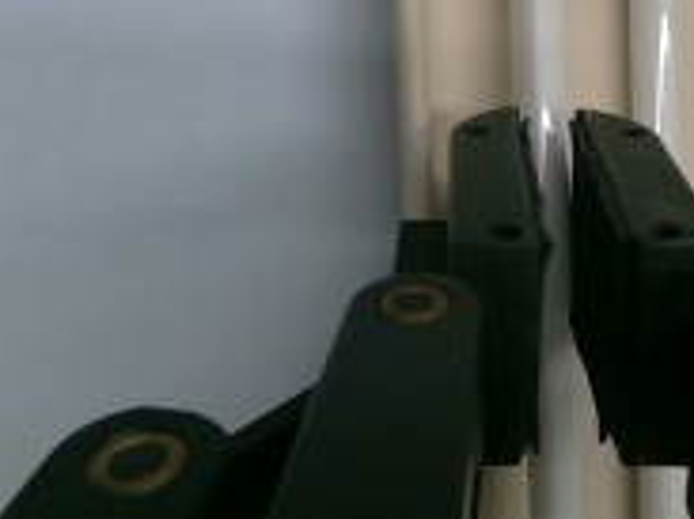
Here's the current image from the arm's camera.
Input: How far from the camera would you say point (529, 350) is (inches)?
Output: About 3.1 in.
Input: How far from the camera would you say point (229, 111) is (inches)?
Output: About 4.4 in.
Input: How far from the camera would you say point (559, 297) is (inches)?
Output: About 3.8 in.
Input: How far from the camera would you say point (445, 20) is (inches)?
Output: About 4.3 in.
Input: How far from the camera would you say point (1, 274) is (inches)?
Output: About 4.0 in.
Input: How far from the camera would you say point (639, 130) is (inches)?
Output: About 3.7 in.
